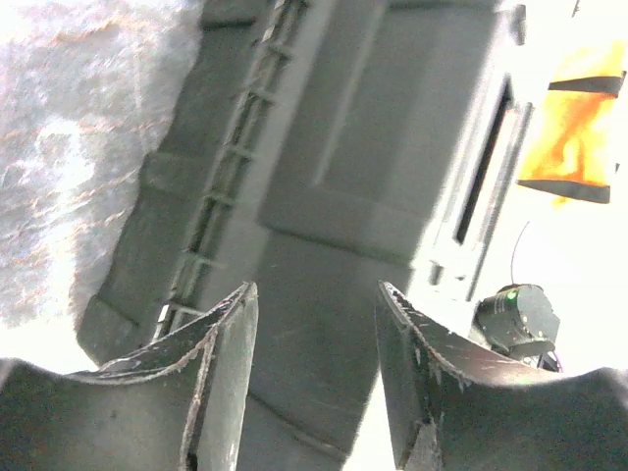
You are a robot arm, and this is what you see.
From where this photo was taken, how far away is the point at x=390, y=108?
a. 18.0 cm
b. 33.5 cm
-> a. 18.0 cm
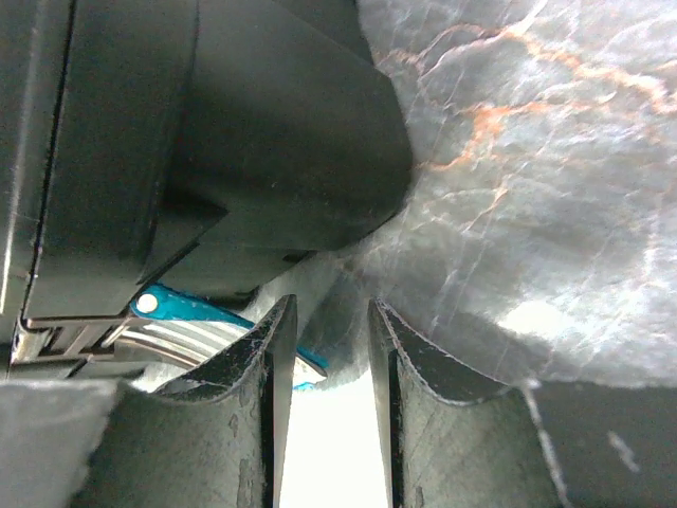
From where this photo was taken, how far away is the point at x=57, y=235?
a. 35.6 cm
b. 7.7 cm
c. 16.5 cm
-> b. 7.7 cm
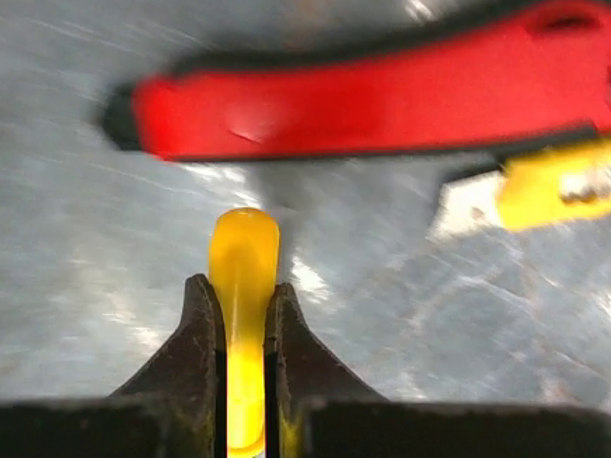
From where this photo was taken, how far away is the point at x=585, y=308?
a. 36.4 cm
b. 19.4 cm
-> b. 19.4 cm
